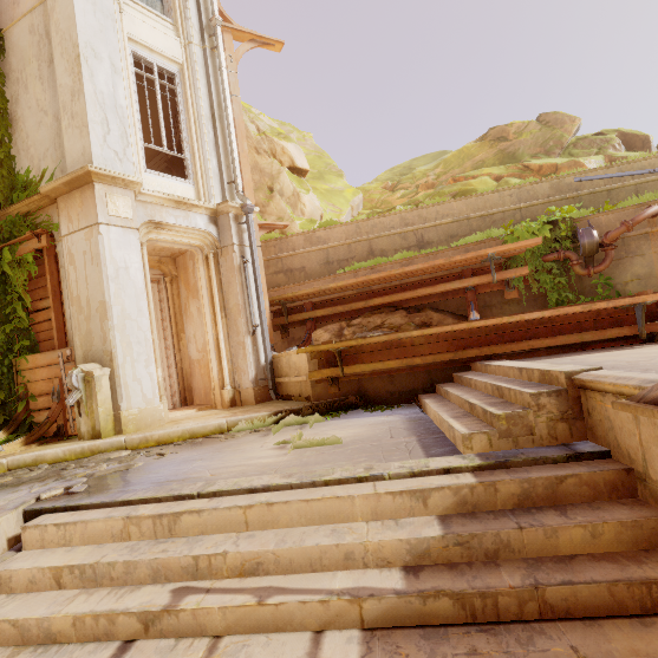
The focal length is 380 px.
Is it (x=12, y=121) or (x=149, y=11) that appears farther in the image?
(x=149, y=11)

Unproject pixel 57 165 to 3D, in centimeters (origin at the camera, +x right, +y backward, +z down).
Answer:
(-519, -724, -310)

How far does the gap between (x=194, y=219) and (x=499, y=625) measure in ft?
27.3

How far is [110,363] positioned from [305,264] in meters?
6.13

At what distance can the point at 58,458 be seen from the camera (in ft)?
17.2

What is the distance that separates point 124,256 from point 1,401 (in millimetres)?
3868

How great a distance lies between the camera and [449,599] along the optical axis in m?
2.10

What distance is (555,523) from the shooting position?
2.36 metres

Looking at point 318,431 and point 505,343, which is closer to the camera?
point 318,431

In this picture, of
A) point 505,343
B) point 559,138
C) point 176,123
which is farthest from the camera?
point 559,138

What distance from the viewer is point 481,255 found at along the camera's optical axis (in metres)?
7.97

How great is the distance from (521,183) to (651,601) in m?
10.4

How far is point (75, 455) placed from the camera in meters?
5.32

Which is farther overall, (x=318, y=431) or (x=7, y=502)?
(x=318, y=431)

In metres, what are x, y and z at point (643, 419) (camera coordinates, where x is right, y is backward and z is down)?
(2.00, -2.43, 0.59)

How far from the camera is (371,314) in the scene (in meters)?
9.14

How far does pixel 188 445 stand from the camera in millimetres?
5433

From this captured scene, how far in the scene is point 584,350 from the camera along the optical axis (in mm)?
5888

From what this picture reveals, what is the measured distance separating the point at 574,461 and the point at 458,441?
85 centimetres

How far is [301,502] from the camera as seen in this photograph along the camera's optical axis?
281 centimetres

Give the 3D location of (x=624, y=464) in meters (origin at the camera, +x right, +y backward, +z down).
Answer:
(2.07, -2.66, 0.96)

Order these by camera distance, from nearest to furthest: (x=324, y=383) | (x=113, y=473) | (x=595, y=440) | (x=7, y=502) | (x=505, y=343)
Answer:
(x=595, y=440)
(x=7, y=502)
(x=113, y=473)
(x=505, y=343)
(x=324, y=383)

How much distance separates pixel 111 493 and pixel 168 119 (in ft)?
37.2
